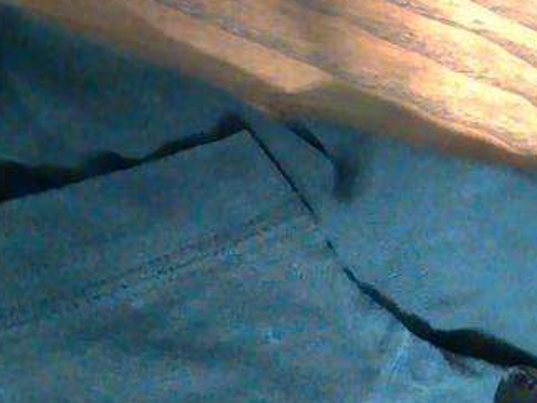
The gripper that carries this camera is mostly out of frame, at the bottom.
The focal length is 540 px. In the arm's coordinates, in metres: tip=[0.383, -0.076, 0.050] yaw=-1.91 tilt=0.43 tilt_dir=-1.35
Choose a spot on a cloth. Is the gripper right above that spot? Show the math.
Cloth: at (240, 291)
Where the gripper would land: (181, 302)
Error right in the image ≈ 0.015 m
Error up in the image ≈ 0.001 m
Image right, in the arm's axes = (cos(yaw), sin(yaw)) = (cos(-1.91), sin(-1.91)) = (-0.333, -0.943)
Image up, in the arm's axes = (-sin(yaw), cos(yaw)) = (0.943, -0.333)
Move = error right · image right + error up · image up = 0.015 · (-0.333, -0.943) + 0.001 · (0.943, -0.333) = (-0.004, -0.014) m
Goal = tip + move = (0.383, -0.076) + (-0.004, -0.014) = (0.379, -0.090) m
Length of the move = √((-0.004)² + (-0.014)²) = 0.015 m
Lined up (within 0.02 m)? 0.015 < 0.02, so yes
